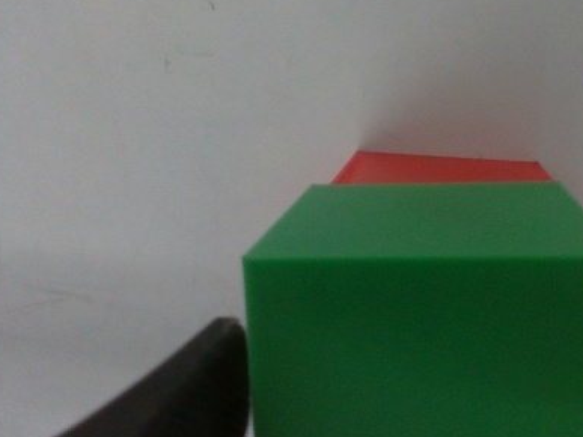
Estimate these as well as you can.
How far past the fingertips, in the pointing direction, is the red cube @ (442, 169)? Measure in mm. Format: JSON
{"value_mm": 69}
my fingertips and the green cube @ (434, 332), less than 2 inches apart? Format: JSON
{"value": true}
